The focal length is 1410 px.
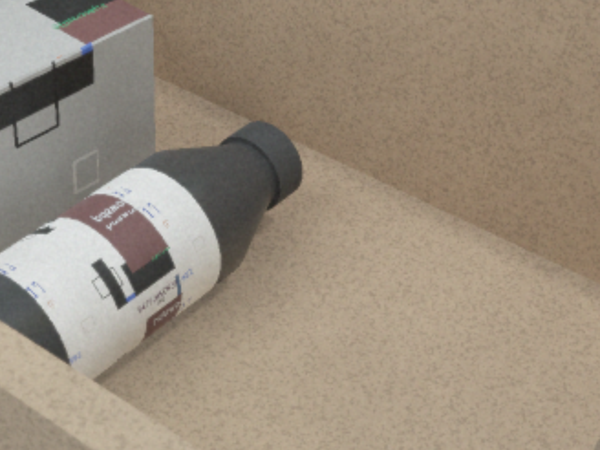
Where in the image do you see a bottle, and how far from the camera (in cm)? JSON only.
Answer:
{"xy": [138, 247], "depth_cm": 43.7}

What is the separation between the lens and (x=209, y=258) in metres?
0.457

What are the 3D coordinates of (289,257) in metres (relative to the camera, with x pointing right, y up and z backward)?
(-0.004, -0.011, -0.506)

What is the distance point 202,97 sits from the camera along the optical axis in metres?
0.586

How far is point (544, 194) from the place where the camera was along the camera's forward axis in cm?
49.9

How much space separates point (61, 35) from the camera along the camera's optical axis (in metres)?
0.479

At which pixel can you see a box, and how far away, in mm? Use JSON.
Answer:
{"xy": [19, 112], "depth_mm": 463}

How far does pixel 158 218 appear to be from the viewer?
446mm

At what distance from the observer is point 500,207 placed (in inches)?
20.24

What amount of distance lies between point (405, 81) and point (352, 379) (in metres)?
0.117

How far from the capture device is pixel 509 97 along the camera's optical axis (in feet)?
1.600

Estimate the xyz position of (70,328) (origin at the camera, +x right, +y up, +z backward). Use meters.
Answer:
(-0.068, -0.031, -0.415)

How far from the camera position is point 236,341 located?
47.0 cm
